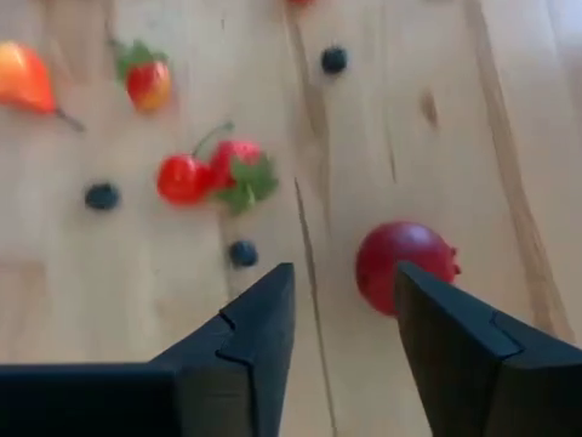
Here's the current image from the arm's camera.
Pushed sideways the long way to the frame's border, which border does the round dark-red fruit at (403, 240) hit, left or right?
left

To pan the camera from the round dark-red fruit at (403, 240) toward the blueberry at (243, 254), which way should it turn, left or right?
left

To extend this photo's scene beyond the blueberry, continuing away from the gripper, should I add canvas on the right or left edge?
left

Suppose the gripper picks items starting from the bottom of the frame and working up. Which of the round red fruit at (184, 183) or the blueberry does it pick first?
the blueberry

